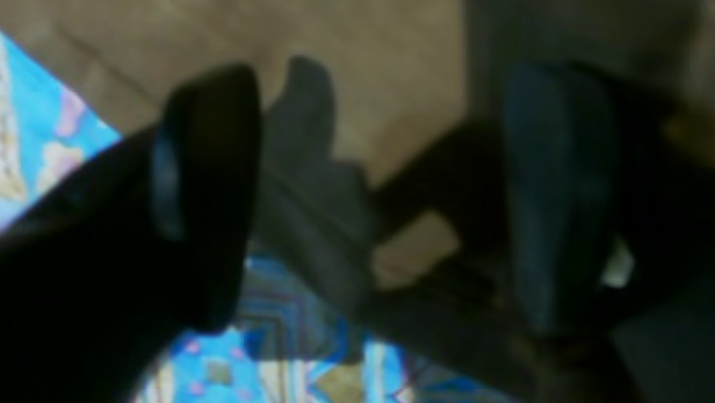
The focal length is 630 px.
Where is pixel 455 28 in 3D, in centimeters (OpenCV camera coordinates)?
(2.0, -3.6, 12.6)

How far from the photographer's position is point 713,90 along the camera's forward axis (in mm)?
116

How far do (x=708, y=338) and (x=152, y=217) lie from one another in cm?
7.0

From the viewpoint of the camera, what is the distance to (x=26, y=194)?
16.9 centimetres

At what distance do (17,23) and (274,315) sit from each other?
94 mm

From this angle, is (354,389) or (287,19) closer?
(287,19)

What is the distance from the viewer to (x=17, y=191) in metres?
0.169

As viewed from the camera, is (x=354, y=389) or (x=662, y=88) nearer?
(x=662, y=88)

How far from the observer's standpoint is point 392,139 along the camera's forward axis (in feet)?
0.442

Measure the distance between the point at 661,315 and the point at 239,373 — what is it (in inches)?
4.92

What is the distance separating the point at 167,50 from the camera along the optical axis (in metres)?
0.147

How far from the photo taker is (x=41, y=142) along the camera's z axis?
163mm

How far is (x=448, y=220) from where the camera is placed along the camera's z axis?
0.448 ft

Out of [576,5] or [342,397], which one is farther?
[342,397]

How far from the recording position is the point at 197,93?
0.088m

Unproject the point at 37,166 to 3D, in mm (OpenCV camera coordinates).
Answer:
(-80, -9, 165)

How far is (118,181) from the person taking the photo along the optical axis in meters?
0.083

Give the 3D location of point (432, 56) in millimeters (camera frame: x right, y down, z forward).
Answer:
(16, -30, 129)

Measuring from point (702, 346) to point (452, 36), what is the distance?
0.077m

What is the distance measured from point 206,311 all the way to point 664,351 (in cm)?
6.3

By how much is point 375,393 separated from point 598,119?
117 millimetres
